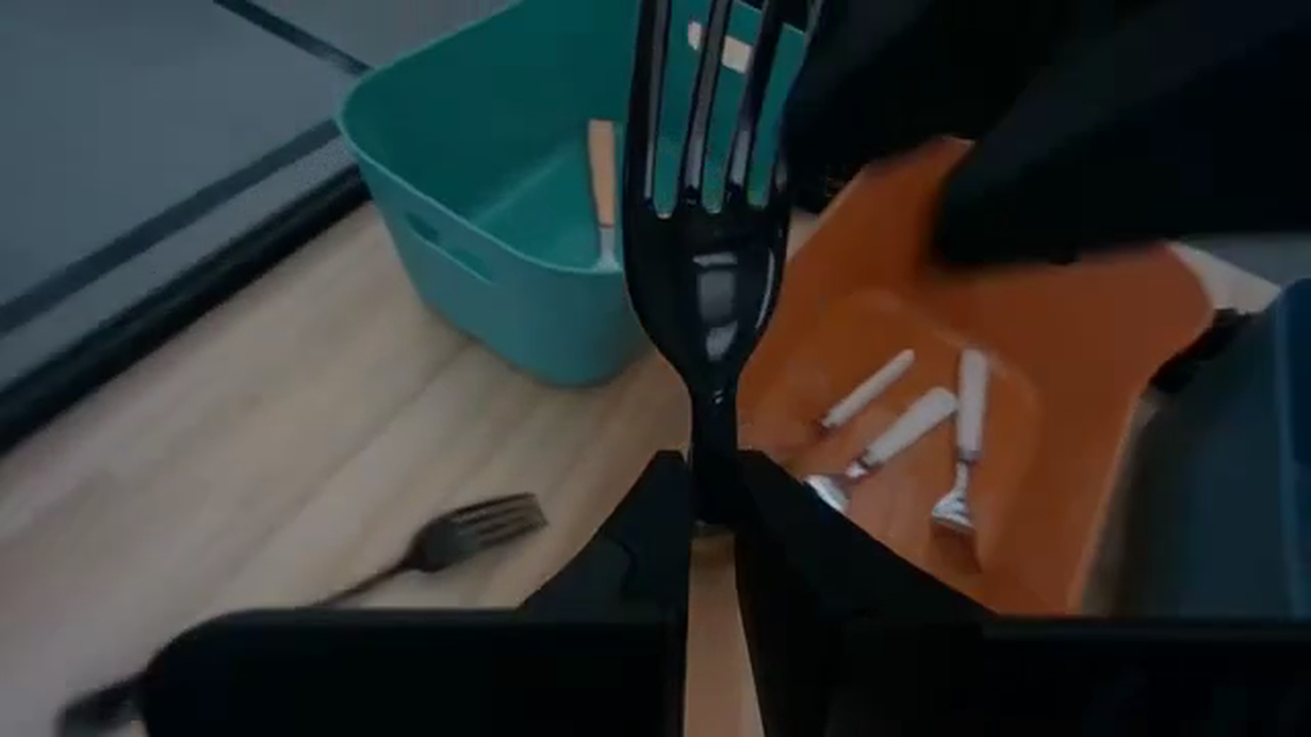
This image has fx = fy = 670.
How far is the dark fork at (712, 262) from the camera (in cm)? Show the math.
Real size: about 2.6 cm
Endpoints: (625, 262), (783, 262)
Apparent size = 783 - 625 = 158 px
Distance = focal length * real size / apparent size = 670 * 2.6 / 158 = 11.0 cm
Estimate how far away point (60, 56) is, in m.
1.753
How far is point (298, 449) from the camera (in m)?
0.343
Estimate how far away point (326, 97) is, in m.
1.823
